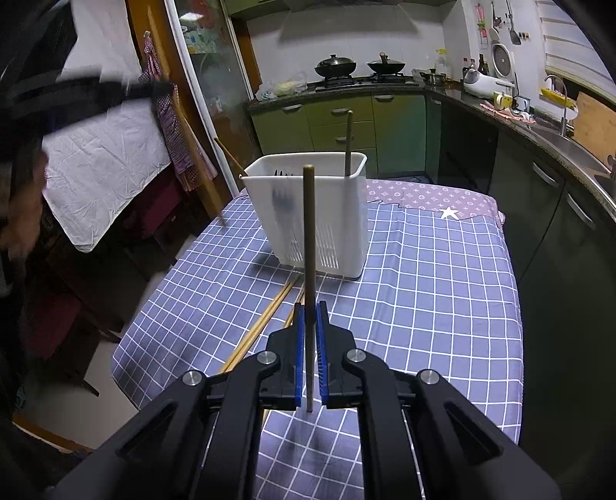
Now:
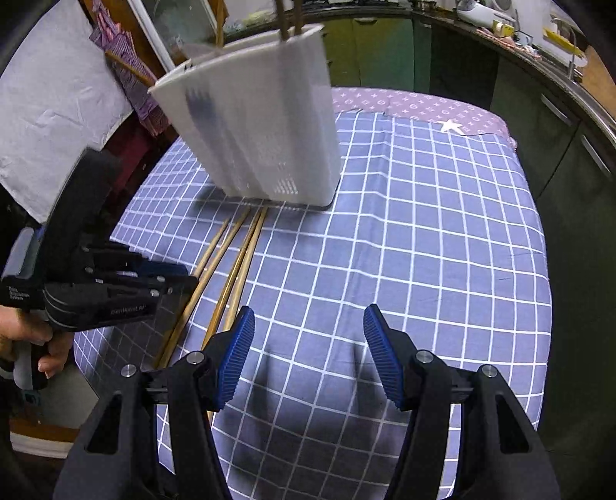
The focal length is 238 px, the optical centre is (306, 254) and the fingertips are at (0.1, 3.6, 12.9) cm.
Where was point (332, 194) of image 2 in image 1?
[361, 269]
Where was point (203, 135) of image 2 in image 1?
[277, 219]
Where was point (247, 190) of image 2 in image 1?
[300, 262]
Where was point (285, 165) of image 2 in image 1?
[334, 249]
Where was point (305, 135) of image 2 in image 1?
[351, 231]
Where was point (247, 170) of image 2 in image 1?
[304, 248]
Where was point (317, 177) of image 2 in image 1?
[353, 258]
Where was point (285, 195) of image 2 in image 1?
[329, 268]
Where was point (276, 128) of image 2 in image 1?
[332, 223]
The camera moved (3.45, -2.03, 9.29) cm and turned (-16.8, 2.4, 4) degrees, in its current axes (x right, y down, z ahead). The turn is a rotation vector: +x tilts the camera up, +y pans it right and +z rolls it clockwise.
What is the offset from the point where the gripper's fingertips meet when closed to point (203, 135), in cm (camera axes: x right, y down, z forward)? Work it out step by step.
Match in image 1: (277, 219)
Lens distortion: too large to triangulate
Depth ≈ 17.0 cm
Right of the camera ≈ -8.8 cm
Down from the camera ≈ -10.1 cm
From the fingertips = (right, down, depth) - fingertips = (-8.8, -10.1, 17.0) - (0.1, 3.6, 12.9) = (-8.9, -13.7, 4.1) cm
If I closed now, would that point be between the fingertips? no
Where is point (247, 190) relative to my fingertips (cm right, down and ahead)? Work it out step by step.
Match in image 1: (300, 262)
Lens distortion: small
With the camera's turn undone = (300, 262) rotated by (16.8, -2.4, -4) degrees = (288, 192)
Parallax in x = 288 - 247 = 41 px
Pixels from centre = 288 - 306 = -18 px
Depth = (focal length × move right - pixels from centre × move ahead) / parallax = (238 × 3.45 - (-18) × 9.29) / 41 = (821.1 - (-167.22)) / 41 = 988.32 / 41 = 24.1 cm
Right of the camera ≈ -6.3 cm
Down from the camera ≈ -6.7 cm
From the fingertips = (right, down, depth) - fingertips = (-6.3, -6.7, 24.1) - (0.1, 3.6, 12.9) = (-6.4, -10.3, 11.2) cm
If I closed now, would that point be between the fingertips? no
